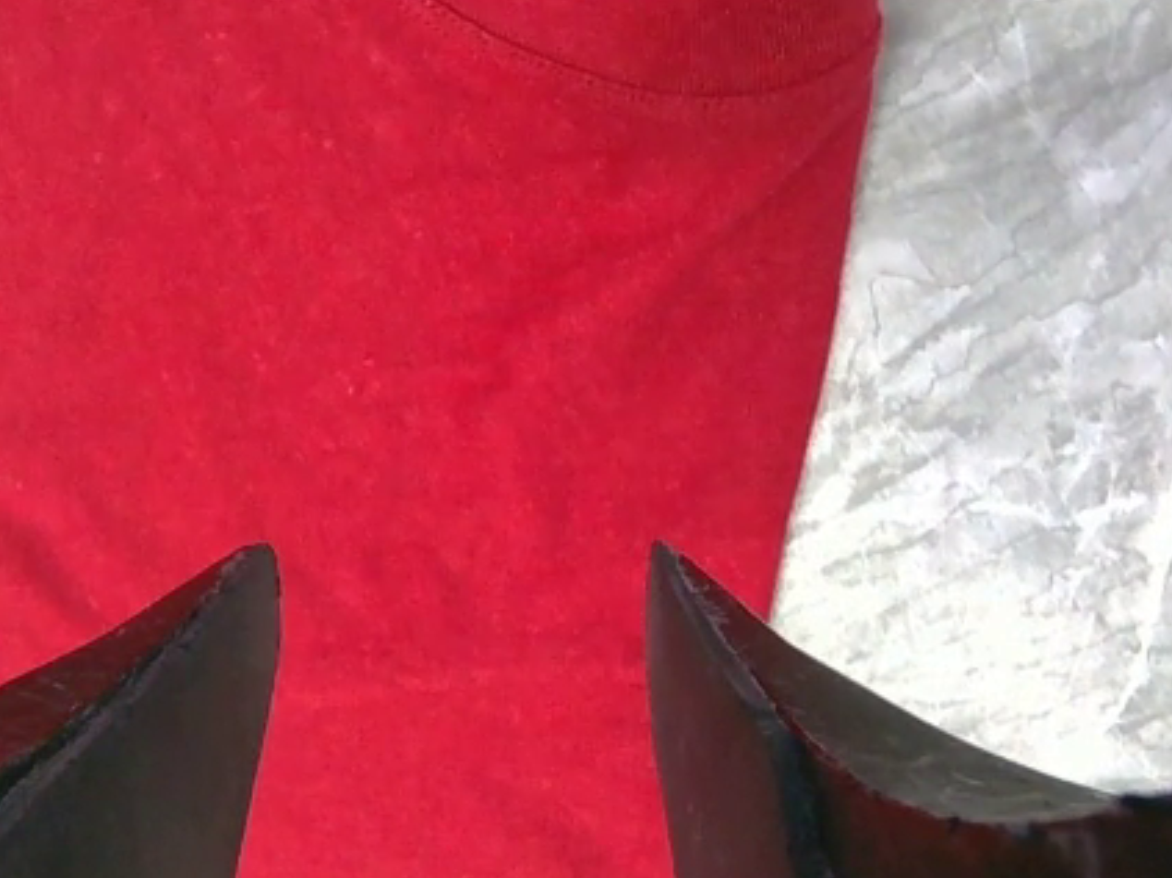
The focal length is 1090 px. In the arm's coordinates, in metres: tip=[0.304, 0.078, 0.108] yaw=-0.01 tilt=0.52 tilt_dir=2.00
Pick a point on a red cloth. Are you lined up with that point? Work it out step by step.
Red cloth: at (120, 184)
Spot straight below the gripper: (581, 354)
Offset right in the picture ~ -0.105 m
Offset up in the picture ~ 0.032 m
Picture right, in the arm's axes = (cos(yaw), sin(yaw)) = (cos(-0.01), sin(-0.01)) = (1.000, -0.010)
Picture up, in the arm's axes = (-sin(yaw), cos(yaw)) = (0.010, 1.000)
Move = offset right * picture right + offset up * picture up = -0.105 * (1.000, -0.010) + 0.032 * (0.010, 1.000) = (-0.105, 0.033) m
Target = tip + move = (0.304, 0.078) + (-0.105, 0.033) = (0.199, 0.111) m
Distance to move = sqrt((-0.105)**2 + 0.033**2) = 0.110 m
Lined up (within 0.02 m)? 0.110 >= 0.02, so no
